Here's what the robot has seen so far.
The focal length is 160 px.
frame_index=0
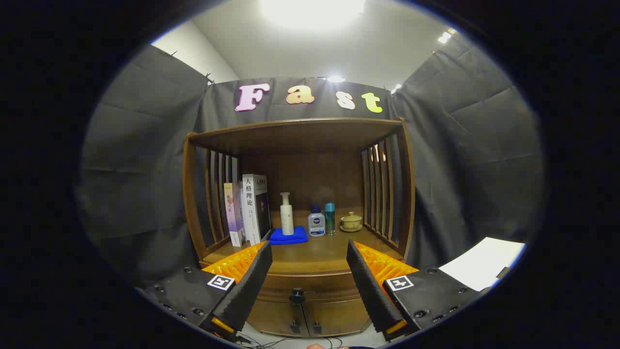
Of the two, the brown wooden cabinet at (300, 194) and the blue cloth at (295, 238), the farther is the brown wooden cabinet.
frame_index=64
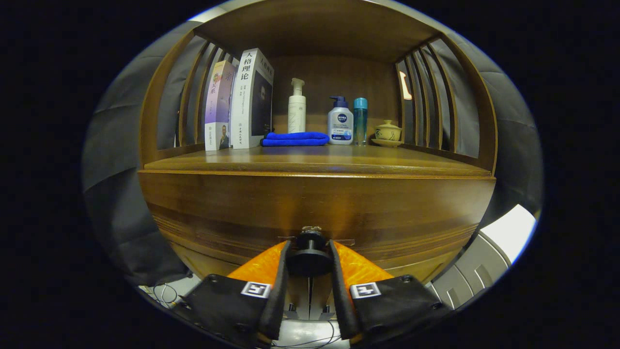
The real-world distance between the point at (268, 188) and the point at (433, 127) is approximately 36.6 centimetres.
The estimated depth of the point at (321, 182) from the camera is 12.7 centimetres.
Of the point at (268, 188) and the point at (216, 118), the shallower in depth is the point at (268, 188).
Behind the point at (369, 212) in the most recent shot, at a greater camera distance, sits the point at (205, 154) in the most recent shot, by 6.9 centimetres.
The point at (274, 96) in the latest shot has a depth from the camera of 40.6 centimetres.
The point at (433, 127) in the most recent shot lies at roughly 26.1 centimetres from the camera.
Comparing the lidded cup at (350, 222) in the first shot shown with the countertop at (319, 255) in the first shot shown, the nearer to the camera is the countertop.
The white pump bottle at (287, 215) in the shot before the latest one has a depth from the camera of 53.3 centimetres.
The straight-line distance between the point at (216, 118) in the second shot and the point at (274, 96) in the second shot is 24.0 centimetres.
